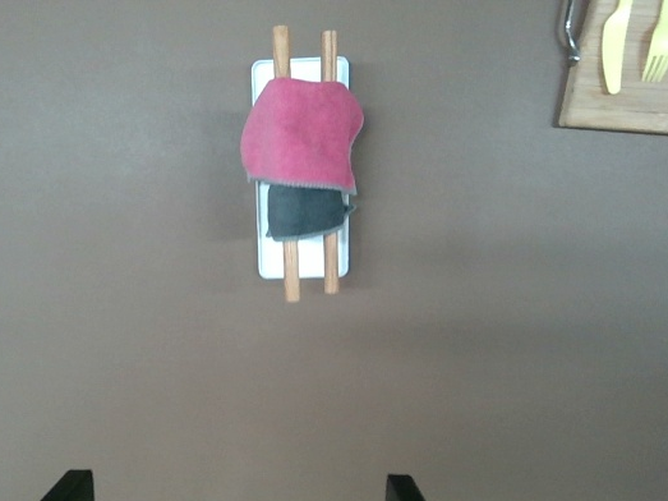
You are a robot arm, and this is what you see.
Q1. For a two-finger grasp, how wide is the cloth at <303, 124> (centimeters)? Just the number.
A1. 10.7

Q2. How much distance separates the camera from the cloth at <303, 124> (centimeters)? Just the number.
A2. 43.3

